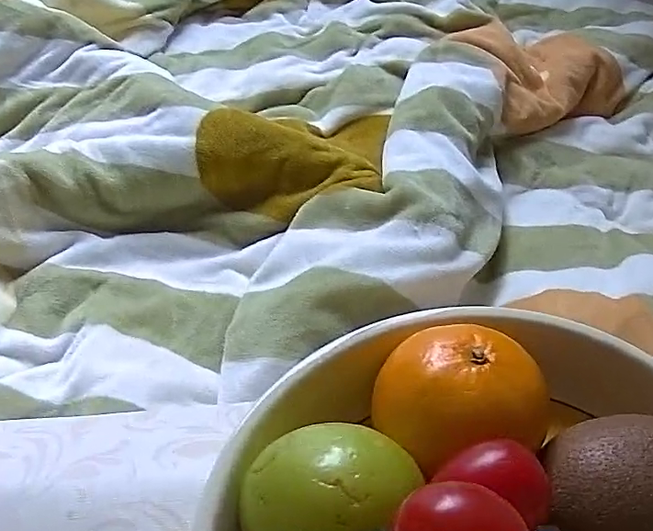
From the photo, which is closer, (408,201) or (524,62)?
(408,201)

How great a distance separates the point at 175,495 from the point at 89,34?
2.068ft

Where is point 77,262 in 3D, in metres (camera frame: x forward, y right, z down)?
(0.546, -0.208, -0.009)

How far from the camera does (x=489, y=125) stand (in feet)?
2.113

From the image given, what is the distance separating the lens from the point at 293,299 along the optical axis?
440 millimetres

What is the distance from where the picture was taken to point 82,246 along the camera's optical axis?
557 mm

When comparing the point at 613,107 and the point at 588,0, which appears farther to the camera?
the point at 588,0

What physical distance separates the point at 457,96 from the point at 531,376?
1.554ft

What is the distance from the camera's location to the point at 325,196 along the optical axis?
533 millimetres

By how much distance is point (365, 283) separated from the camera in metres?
0.444

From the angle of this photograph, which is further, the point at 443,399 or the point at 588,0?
the point at 588,0

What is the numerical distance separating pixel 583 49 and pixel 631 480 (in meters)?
0.700

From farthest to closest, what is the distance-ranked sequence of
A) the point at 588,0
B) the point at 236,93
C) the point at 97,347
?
the point at 588,0 > the point at 236,93 > the point at 97,347

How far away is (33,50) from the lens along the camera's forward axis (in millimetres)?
686

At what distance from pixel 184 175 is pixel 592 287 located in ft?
1.143

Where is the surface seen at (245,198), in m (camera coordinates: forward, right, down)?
(0.577, -0.069, -0.057)

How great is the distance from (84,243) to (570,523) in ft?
1.565

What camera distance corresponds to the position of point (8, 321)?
0.505m

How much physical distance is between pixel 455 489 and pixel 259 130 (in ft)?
1.598

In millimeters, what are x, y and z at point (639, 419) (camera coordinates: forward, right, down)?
(198, 99, 48)

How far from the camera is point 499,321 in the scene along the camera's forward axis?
0.772 ft

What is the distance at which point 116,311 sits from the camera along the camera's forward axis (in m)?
0.497

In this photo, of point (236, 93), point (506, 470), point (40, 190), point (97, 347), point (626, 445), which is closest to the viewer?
point (506, 470)
